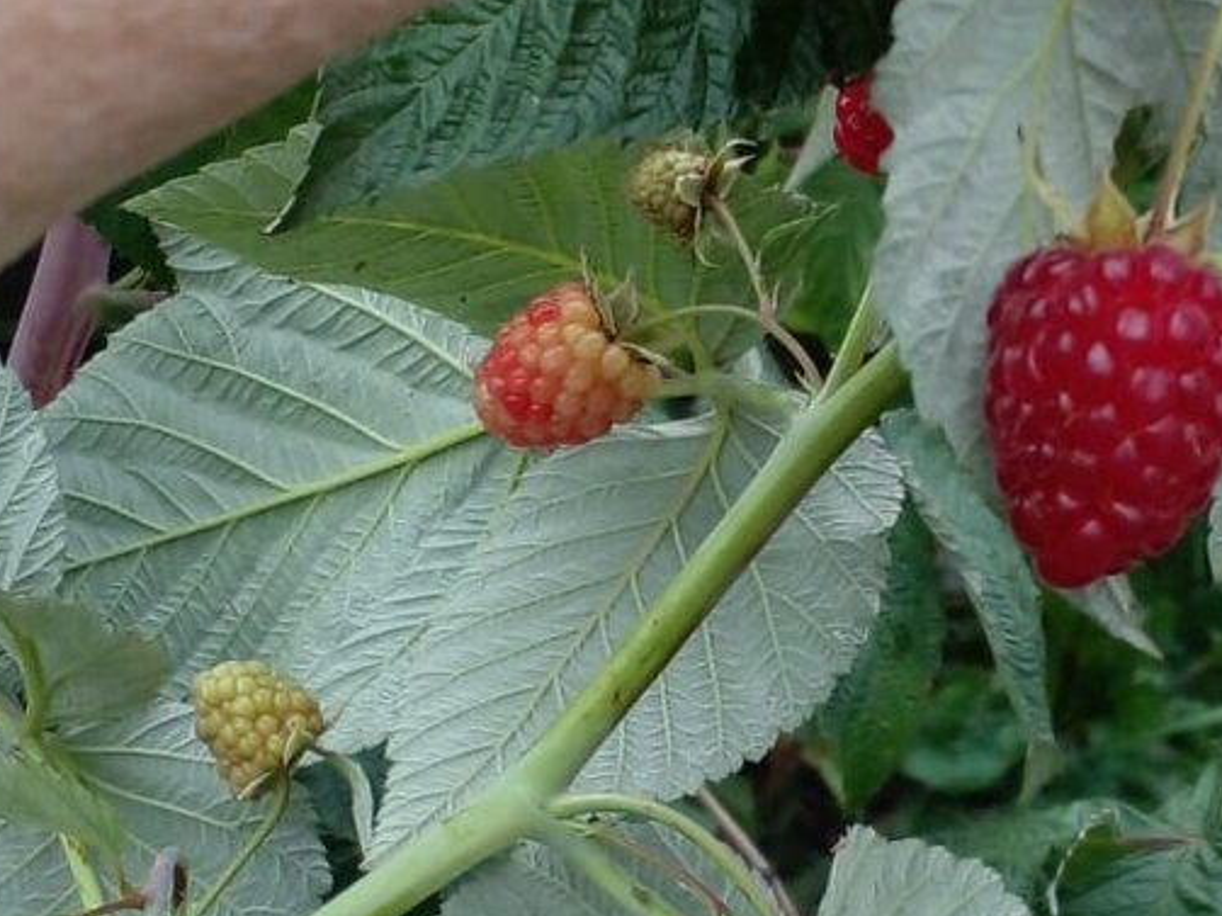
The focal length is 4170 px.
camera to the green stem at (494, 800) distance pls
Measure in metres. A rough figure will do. Around 0.39 m
